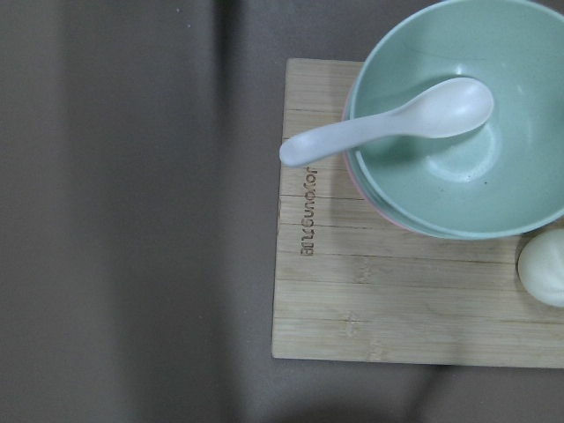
Measured from the camera, the surface at column 297, row 233 is 32.7 centimeters away.
The surface at column 218, row 312 has a depth from the camera of 33.6 centimeters.
The surface at column 460, row 193 lies at roughly 26.5 centimeters from the camera.
The estimated depth of the surface at column 213, row 241 from the camera is 33.4 centimeters.
The camera's distance to the surface at column 361, row 47 comes out to 33.1 centimeters.
